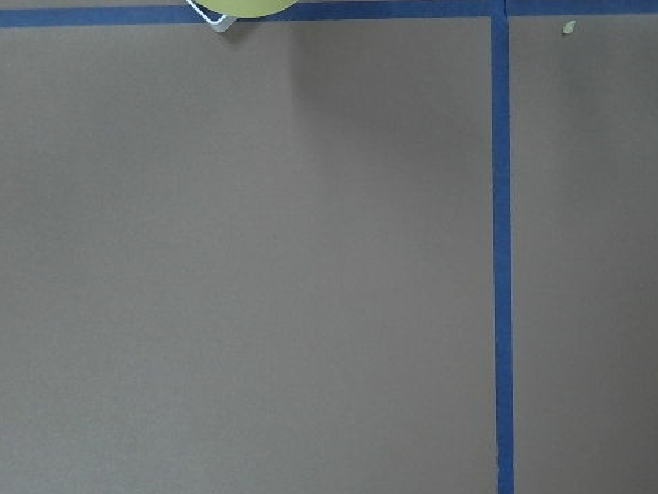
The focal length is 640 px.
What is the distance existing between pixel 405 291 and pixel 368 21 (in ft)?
0.506

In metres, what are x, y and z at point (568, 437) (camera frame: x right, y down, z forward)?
(0.141, 0.112, 0.364)

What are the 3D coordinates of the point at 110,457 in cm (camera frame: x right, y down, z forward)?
(-12.8, 12.4, 37.7)

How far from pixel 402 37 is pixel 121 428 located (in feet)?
0.910

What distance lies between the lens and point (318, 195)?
1.207ft

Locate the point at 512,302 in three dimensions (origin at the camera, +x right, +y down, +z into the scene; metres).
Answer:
(0.106, 0.032, 0.364)

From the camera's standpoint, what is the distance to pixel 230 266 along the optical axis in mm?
371

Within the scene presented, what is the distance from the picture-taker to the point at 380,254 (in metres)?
0.367

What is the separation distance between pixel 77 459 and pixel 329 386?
0.154m

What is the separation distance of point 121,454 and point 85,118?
195mm

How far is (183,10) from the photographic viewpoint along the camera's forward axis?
0.369m

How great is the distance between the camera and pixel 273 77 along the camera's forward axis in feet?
1.206

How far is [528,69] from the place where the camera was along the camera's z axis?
361 mm

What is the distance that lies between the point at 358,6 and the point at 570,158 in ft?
0.486

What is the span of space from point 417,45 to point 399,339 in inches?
6.59

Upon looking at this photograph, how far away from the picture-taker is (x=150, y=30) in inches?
14.57

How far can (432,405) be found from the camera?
36.7 centimetres

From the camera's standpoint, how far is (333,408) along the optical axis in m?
0.370
